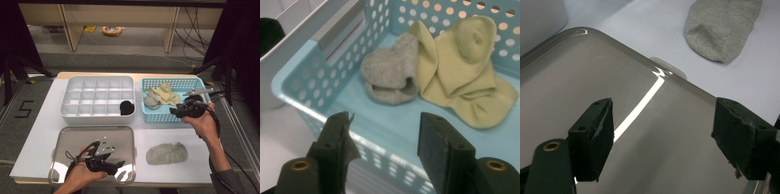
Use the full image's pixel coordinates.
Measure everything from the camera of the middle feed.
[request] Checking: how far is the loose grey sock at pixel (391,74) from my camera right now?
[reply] 25.5 cm, roughly.
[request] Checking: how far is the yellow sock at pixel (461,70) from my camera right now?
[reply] 24.9 cm, roughly.
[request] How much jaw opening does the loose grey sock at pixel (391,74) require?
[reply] It's about 6.6 cm across.
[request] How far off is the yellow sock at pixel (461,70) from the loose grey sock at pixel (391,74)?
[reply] Around 8.1 cm, point to point.
